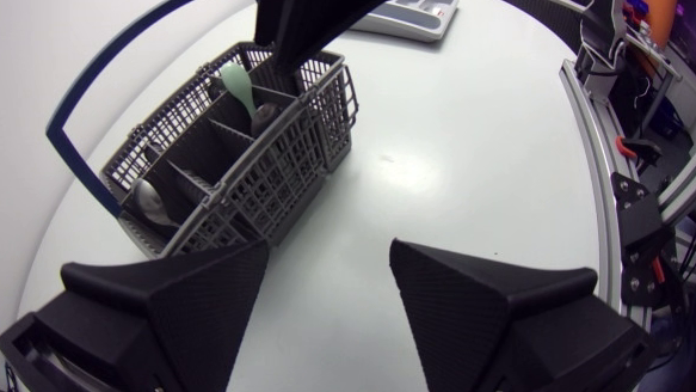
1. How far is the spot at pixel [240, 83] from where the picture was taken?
20.7cm
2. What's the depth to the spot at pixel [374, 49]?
42.6cm
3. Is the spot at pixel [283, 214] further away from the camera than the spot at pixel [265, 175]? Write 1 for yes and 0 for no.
1
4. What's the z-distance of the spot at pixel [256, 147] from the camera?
16.8cm
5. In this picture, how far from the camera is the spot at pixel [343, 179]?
29.1cm
